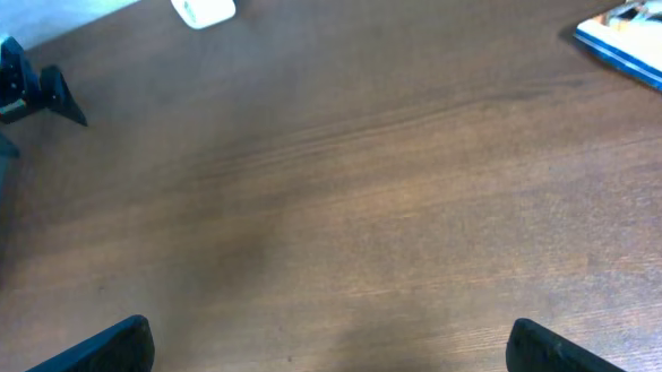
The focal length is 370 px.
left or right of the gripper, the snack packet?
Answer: Right
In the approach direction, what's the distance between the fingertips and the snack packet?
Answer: Roughly 30.5 cm
